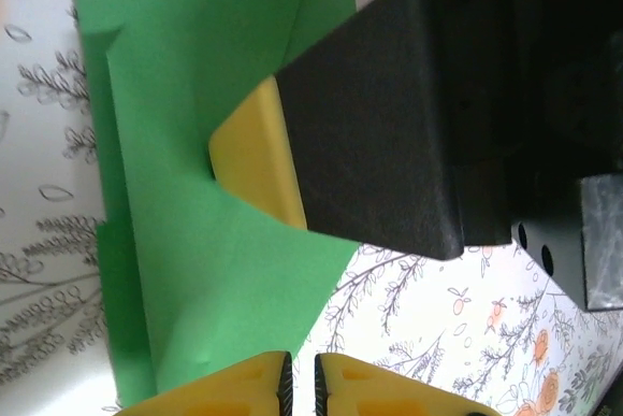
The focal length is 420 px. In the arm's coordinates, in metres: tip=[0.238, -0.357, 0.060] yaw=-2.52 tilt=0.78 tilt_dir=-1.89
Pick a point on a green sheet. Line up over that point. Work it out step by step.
Green sheet: pixel (233, 284)
Going straight down, the gripper lands at: (214, 328)
Gap right in the picture ≈ 0.007 m
Gap up in the picture ≈ 0.013 m
Picture right, in the arm's axes = (cos(yaw), sin(yaw)) = (cos(-2.52), sin(-2.52)) = (-0.813, -0.582)
Picture up, in the arm's axes = (-sin(yaw), cos(yaw)) = (0.582, -0.813)
Move = gap right × picture right + gap up × picture up = 0.007 × (-0.813, -0.582) + 0.013 × (0.582, -0.813) = (0.002, -0.015) m
Target = tip + move = (0.238, -0.357) + (0.002, -0.015) = (0.240, -0.372) m
Distance to move = √(0.002² + (-0.015)²) = 0.015 m
Already lined up (within 0.02 m)? 0.015 < 0.02, so yes
